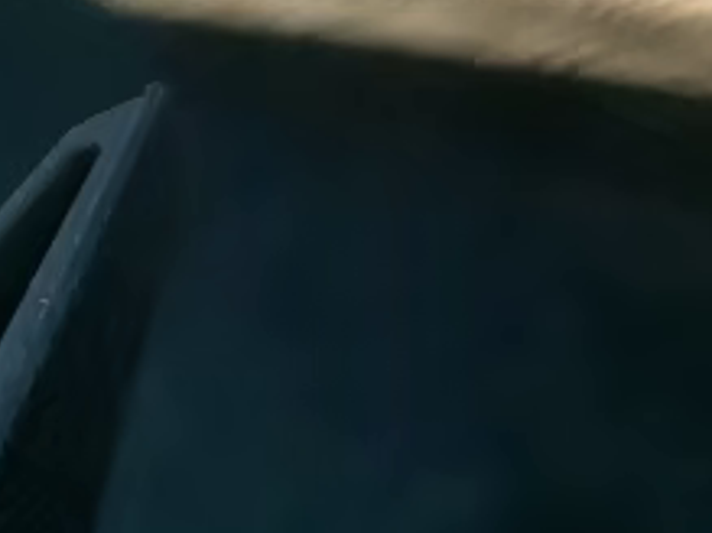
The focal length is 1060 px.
What's the distance from my viewpoint to point (x=434, y=232) in centimeters? Round it.
25 cm
Less than 30 cm between the lens and point (x=284, y=177)?
yes
How far apart, point to point, are point (x=417, y=502) and point (x=284, y=177) in centimeters? Round it.
8 cm
Check: point (x=417, y=502) nearer than 10 cm to camera?
no
Estimate the true distance between point (x=434, y=232) and point (x=434, y=53). Measure in centimeters. Round it.
4 cm
